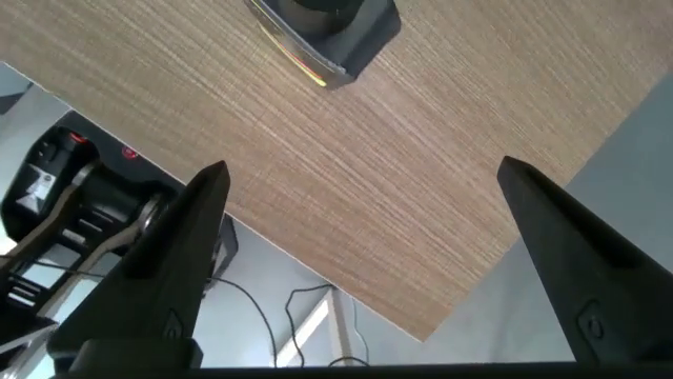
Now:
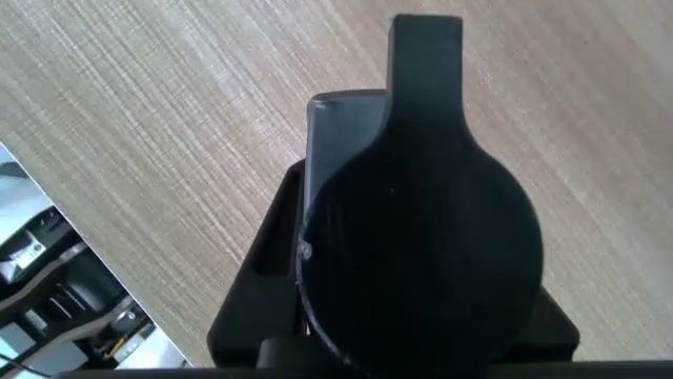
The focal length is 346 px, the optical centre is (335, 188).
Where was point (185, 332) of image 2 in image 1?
[178, 163]
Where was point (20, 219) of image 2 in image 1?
[19, 158]
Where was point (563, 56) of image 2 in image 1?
out of view
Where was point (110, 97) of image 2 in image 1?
out of view
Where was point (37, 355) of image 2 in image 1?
[86, 262]
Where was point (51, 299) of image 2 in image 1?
[79, 220]
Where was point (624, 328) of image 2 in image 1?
[575, 88]
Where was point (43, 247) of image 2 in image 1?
[53, 177]
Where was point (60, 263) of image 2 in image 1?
[75, 187]
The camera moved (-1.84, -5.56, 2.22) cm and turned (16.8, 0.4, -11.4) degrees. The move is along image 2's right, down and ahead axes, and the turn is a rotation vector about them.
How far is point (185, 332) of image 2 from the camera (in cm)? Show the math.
Same point in image 1: (178, 163)
Lens distortion: small
Corrected for the turn = (178, 163) rotated by (-16.8, -0.4, 11.4) degrees = (172, 233)
Disparity in y = 233 - 332 = -99 px
Pixels from centre = 233 - 188 = 45 px
Depth = (focal length * move down - pixels from centre * move ahead) / disparity = (346 * (-5.56) - 45 * 2.22) / (-99) = (-1923.76 - 99.9) / (-99) = -2023.66 / (-99) = 20.4 cm
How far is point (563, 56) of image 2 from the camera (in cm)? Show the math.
Same point in image 1: out of view, so can't triangulate
Estimated depth: about 22.5 cm
